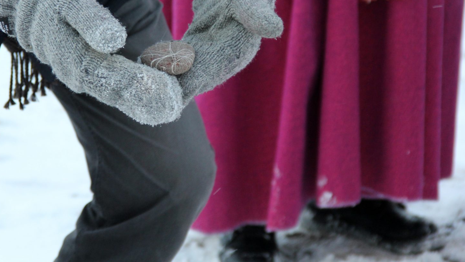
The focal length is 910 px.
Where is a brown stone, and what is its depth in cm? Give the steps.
Position in the image: (169, 57)
Opposite edges: (139, 56), (193, 57)
Span in pixels = sqrt((193 - 139)^2 + (57 - 56)^2) = 54 px
Actual span: about 6.2 cm
Depth = focal length * actual span / span in pixels = 910 * 6.2 / 54 = 104.5 cm
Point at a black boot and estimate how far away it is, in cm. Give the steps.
Position in the image: (373, 221)
Opposite edges: (310, 213), (435, 229)
Span in pixels = sqrt((435 - 310)^2 + (229 - 213)^2) = 126 px
Actual span: about 23.7 cm
Depth = focal length * actual span / span in pixels = 910 * 23.7 / 126 = 171.2 cm
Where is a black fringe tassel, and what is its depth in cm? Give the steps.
Position in the image: (23, 77)
Opposite edges: (9, 37), (28, 102)
Span in pixels = sqrt((28 - 9)^2 + (102 - 37)^2) = 68 px
Actual span: about 10.0 cm
Depth = focal length * actual span / span in pixels = 910 * 10.0 / 68 = 133.8 cm
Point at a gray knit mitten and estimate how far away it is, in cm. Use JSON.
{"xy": [82, 43], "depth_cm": 100.3}
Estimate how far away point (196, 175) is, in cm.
129.3
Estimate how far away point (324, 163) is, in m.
1.62
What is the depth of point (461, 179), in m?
1.90
